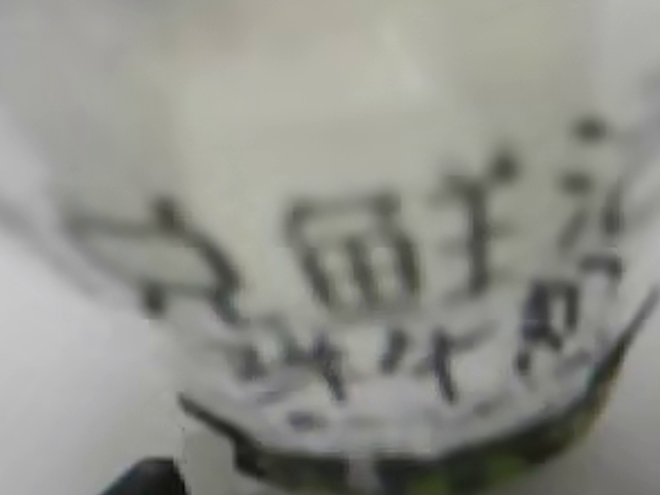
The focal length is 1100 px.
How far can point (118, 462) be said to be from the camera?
0.126 m

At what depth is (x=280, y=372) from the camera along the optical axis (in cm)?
6.6

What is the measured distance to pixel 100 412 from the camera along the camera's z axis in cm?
12.9

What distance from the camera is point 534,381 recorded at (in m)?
0.077

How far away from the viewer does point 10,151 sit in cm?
14.3

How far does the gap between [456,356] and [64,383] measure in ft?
0.246

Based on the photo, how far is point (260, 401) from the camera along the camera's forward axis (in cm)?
7.2

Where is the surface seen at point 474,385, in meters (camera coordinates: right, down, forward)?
(0.010, 0.009, 0.073)

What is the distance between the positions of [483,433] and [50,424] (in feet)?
0.202

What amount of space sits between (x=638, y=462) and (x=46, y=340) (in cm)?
6.9

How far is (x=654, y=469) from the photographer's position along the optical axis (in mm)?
117

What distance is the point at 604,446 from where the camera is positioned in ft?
0.389

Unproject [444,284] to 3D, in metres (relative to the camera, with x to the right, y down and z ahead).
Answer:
(0.006, 0.002, 0.056)

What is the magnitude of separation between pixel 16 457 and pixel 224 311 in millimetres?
81

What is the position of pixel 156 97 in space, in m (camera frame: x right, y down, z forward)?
(-0.021, -0.018, 0.141)

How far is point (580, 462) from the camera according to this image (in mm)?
118
